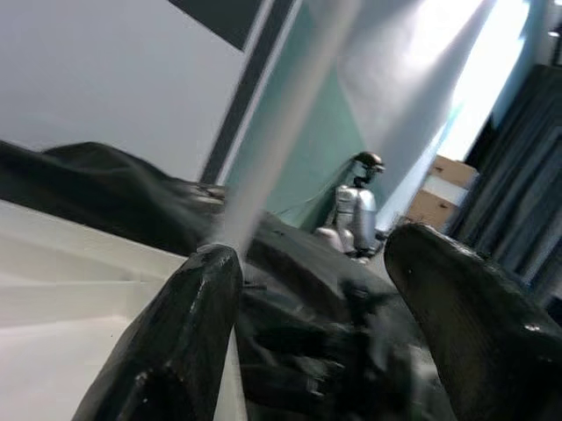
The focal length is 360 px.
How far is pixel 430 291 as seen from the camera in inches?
3.26

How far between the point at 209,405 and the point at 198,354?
0.013 m

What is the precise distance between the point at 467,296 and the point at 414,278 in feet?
0.068

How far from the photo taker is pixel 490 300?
67mm

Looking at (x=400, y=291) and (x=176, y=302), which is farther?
(x=400, y=291)

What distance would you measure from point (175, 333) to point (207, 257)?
2.6 centimetres

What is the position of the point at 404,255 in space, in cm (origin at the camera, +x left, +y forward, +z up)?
(-3.2, 9.5, -1.2)

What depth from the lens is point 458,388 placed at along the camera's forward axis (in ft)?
0.233

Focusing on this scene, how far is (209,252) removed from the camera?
9.2 centimetres

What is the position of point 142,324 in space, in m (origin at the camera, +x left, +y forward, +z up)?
(0.026, 0.066, -0.021)

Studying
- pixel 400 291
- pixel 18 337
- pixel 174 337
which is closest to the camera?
pixel 174 337

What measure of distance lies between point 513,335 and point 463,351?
0.012 m

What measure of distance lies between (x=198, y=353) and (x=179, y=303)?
1.0cm

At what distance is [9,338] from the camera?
22.4cm

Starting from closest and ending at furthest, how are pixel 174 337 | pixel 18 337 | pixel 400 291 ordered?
pixel 174 337
pixel 400 291
pixel 18 337

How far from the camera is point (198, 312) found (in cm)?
6.9

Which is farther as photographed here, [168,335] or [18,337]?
[18,337]

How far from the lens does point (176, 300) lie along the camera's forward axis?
0.228 ft

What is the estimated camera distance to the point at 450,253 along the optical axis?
3.15 inches

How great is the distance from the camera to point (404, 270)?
95 millimetres

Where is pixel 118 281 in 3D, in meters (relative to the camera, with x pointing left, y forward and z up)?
(0.132, 0.284, -0.058)
